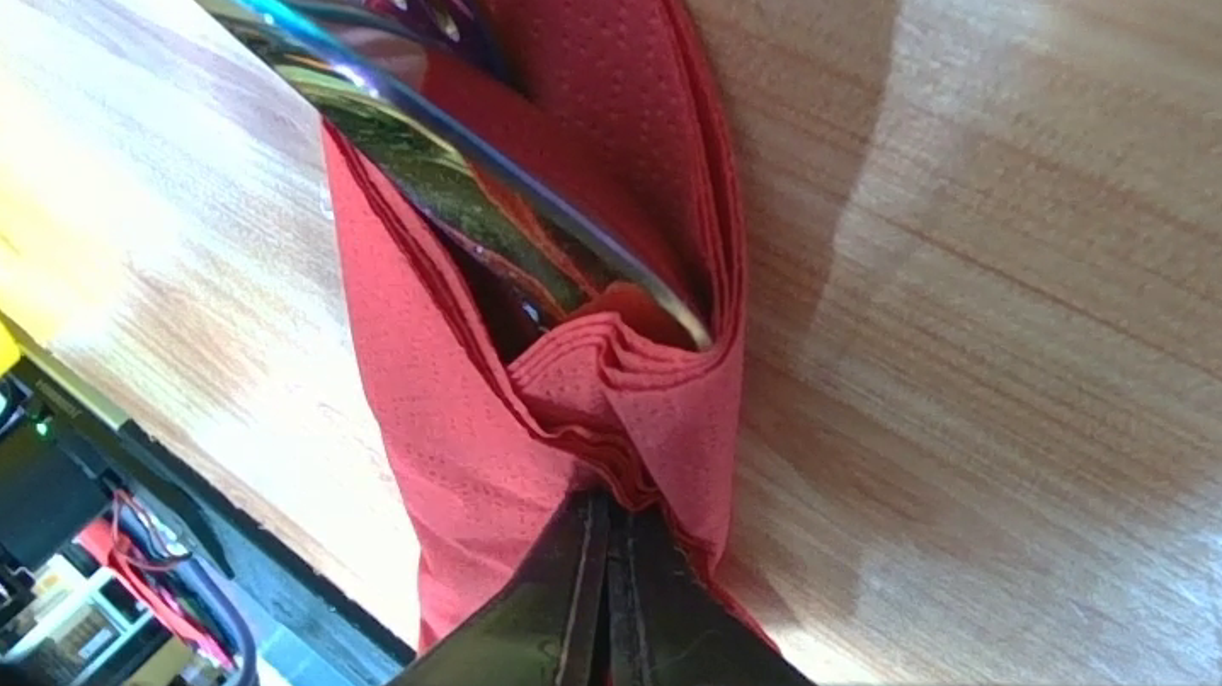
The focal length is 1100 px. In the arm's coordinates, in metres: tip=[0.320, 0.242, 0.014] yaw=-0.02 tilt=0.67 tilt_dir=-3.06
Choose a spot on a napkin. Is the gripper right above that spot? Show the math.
Napkin: at (606, 409)
Where the gripper would land: (629, 493)
Offset right in the image ≈ 0.005 m (as if seen from straight overhead; perspective puts the point's pixel left of the landing spot)
Offset up in the image ≈ 0.037 m
Image right, in the arm's axes = (cos(yaw), sin(yaw)) = (cos(-0.02), sin(-0.02)) = (1.000, -0.020)
Image up, in the arm's axes = (-sin(yaw), cos(yaw)) = (0.020, 1.000)
Move = offset right · image right + offset up · image up = 0.005 · (1.000, -0.020) + 0.037 · (0.020, 1.000) = (0.006, 0.037) m
New position = tip + move = (0.320, 0.242) + (0.006, 0.037) = (0.326, 0.279) m
Distance to move = √(0.006² + 0.037²) = 0.037 m
Lined up (within 0.02 m)? 0.037 ≥ 0.02, so no
